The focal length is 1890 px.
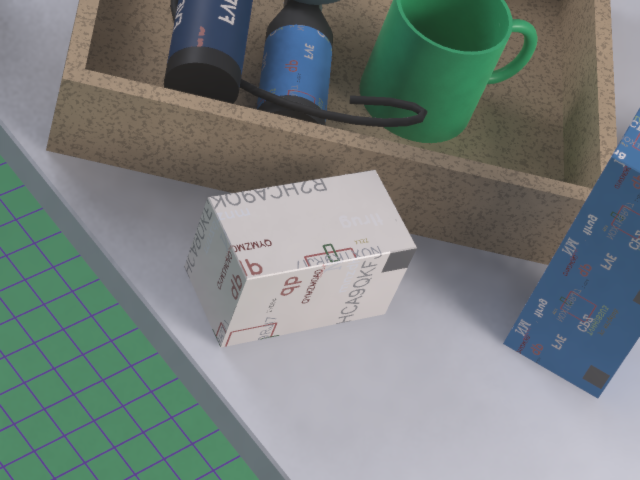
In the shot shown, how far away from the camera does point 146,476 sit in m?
1.93

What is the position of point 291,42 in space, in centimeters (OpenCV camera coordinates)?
(-2.1, -14.5, 138.5)

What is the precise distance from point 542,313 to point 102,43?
1.269 ft

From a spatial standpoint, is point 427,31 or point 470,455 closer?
point 470,455

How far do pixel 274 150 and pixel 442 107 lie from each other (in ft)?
0.50

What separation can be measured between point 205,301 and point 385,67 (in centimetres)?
24.5

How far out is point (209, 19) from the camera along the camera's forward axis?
1320 millimetres

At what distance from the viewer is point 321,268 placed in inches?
48.43

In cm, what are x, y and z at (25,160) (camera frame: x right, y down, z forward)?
(-20.7, -5.6, 132.5)

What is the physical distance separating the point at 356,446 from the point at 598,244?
20.6cm

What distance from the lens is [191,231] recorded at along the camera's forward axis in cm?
131.7

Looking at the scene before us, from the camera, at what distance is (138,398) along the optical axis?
1990mm

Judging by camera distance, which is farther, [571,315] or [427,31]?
[427,31]

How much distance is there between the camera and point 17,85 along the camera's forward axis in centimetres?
135.9

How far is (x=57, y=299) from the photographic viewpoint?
2.04 m

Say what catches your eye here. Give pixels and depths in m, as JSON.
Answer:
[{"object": "mug", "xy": [440, 67], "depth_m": 1.364}]

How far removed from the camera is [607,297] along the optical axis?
1.25m

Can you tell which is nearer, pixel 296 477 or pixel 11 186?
pixel 296 477
